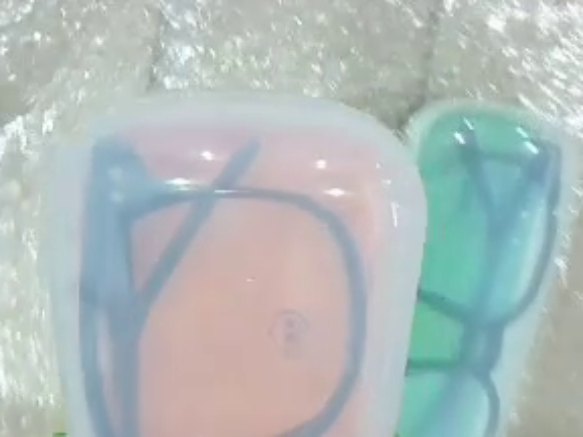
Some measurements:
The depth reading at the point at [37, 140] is 22.8 cm.
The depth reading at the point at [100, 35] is 22.3 cm.
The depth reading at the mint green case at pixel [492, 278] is 23.2 cm.
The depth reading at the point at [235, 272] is 11.0 cm.
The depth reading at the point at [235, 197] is 10.9 cm.
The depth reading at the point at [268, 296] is 11.1 cm.
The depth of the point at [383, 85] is 23.9 cm.
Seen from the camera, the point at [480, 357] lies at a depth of 23.6 cm.
